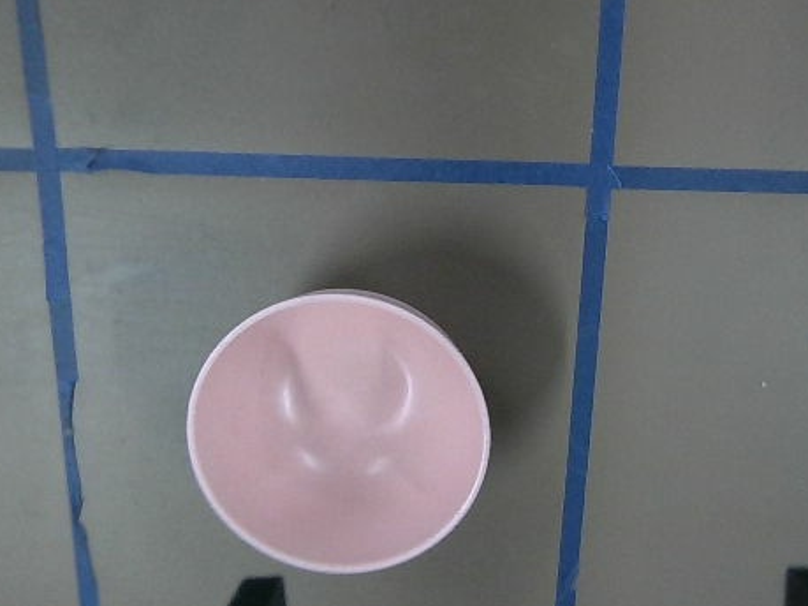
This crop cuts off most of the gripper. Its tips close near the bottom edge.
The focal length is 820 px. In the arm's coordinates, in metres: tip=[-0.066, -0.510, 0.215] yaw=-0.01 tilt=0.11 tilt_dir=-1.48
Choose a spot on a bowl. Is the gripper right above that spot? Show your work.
Bowl: at (338, 421)
Spot straight below the gripper: (494, 324)
Gap right in the picture ~ -0.073 m
Gap up in the picture ~ -0.044 m
Picture right, in the arm's axes = (cos(yaw), sin(yaw)) = (cos(-0.01), sin(-0.01)) = (1.000, -0.010)
Picture up, in the arm's axes = (-sin(yaw), cos(yaw)) = (0.010, 1.000)
Move = gap right * picture right + gap up * picture up = -0.073 * (1.000, -0.010) + (-0.044) * (0.010, 1.000) = (-0.073, -0.043) m
New position = tip + move = (-0.066, -0.510) + (-0.073, -0.043) = (-0.139, -0.553) m
Length of the move = sqrt((-0.073)**2 + (-0.043)**2) = 0.085 m
Lined up (within 0.02 m)? 0.085 >= 0.02, so no
